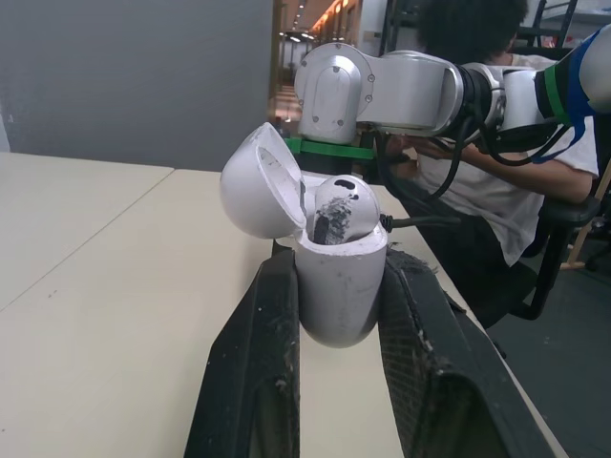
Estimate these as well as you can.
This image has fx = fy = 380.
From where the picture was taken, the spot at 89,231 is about four hundred twenty-two millimetres away.
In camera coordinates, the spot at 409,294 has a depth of seventy-one millimetres.
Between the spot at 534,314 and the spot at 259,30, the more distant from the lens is the spot at 534,314.
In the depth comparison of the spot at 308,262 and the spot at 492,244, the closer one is the spot at 308,262.
